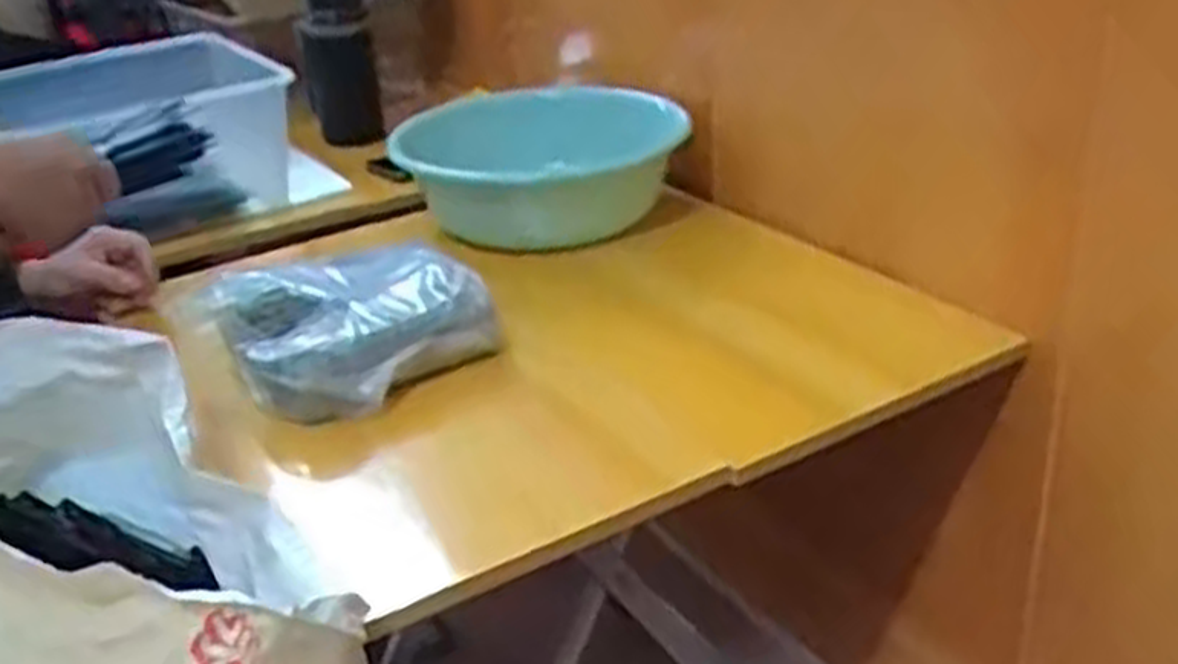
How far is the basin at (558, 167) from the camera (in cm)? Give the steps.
Opposite edges: (387, 153), (692, 134)
Physical size: about 34.4 cm
Size in pixels = sqrt((692 - 387)^2 + (153 - 134)^2) = 306 px
Focal length: about 1150 px
Distance = focal length * physical size / size in pixels = 1150 * 34.4 / 306 = 129.3 cm
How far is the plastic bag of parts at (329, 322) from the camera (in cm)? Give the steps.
Opposite edges: (229, 354), (495, 308)
Physical size: about 23.5 cm
Size in pixels = sqrt((495 - 229)^2 + (354 - 308)^2) = 270 px
Distance = focal length * physical size / size in pixels = 1150 * 23.5 / 270 = 100.1 cm
